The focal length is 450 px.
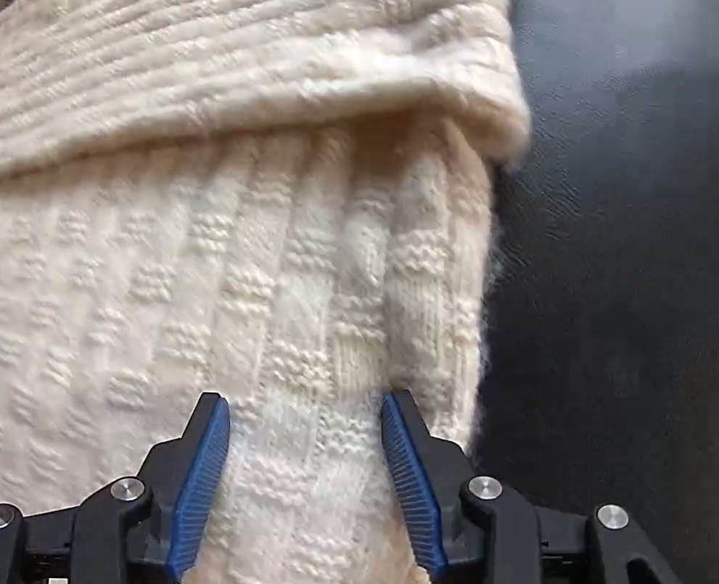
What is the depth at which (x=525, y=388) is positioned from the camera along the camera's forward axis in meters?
0.115

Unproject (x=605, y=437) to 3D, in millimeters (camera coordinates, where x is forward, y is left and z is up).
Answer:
(107, -70, -40)

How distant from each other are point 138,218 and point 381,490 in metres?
0.114

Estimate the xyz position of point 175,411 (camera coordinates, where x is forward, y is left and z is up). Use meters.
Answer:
(0.116, 0.051, -0.034)

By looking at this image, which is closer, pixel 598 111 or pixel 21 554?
pixel 21 554

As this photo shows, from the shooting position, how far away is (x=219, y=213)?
0.426 feet

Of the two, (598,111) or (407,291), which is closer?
(407,291)

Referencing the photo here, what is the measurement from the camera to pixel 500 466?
11.1 cm

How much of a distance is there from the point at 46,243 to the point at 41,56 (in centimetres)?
13.8

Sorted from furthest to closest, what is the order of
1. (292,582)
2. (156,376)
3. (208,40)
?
(208,40) → (156,376) → (292,582)

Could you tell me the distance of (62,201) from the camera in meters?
0.146

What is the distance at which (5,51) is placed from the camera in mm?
198

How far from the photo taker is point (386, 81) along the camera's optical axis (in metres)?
0.116

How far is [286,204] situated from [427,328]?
0.179 feet

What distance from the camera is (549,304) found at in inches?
4.71

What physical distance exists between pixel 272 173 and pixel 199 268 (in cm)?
3.6

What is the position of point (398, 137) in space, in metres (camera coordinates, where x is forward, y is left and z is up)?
(0.122, -0.012, 0.044)

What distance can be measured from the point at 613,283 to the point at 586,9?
0.400 feet

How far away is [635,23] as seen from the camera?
14.0cm

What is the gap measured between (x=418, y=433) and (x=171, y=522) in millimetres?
53

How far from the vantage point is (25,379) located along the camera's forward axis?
125 millimetres

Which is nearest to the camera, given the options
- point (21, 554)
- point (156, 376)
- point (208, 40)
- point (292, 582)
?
point (21, 554)
